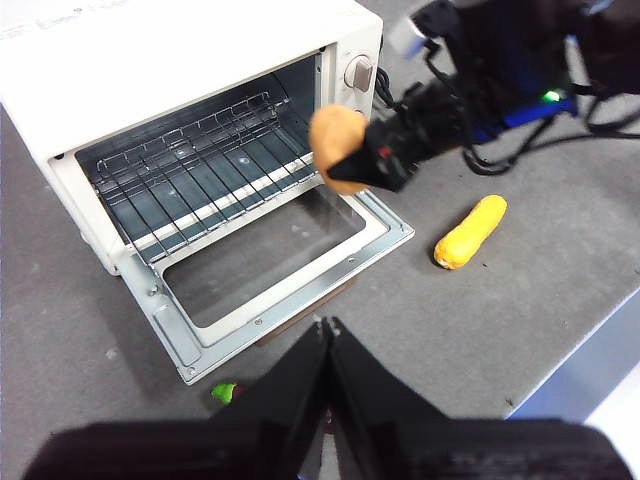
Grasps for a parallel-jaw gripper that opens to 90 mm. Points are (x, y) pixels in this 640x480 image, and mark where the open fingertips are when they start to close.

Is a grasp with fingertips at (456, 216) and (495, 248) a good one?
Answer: Yes

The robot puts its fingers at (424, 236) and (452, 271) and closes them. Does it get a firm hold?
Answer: No

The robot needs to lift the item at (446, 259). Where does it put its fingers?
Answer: [[451, 224], [490, 250]]

